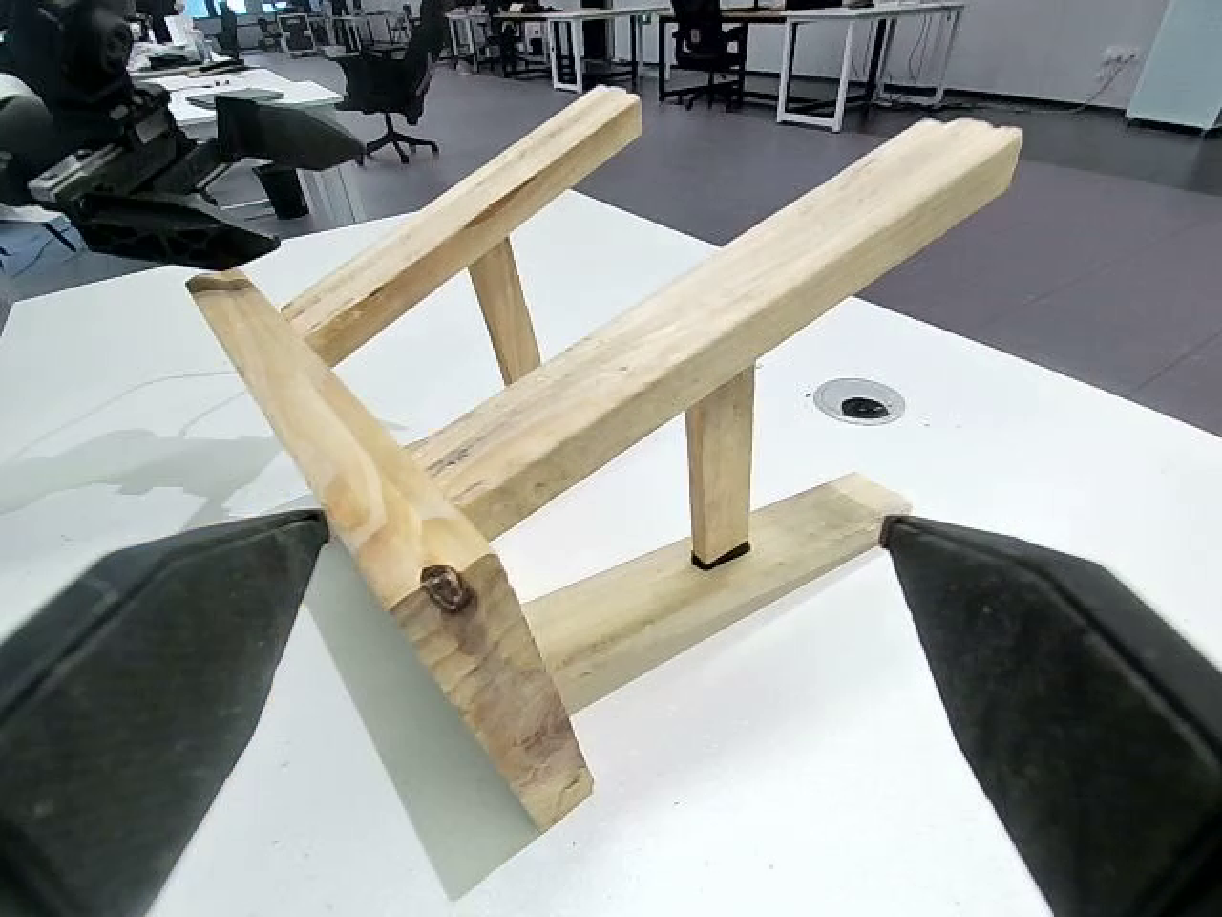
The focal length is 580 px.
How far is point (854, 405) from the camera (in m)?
0.356
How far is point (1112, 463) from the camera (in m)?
0.310
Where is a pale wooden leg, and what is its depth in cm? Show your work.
Location: (718, 421)
Edges: (690, 467), (749, 467)
Apparent size = 749 - 690 = 59 px
Real size ≈ 2.2 cm
Depth = focal length * real size / apparent size = 580 * 2.2 / 59 = 21.6 cm
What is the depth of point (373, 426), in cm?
15.3
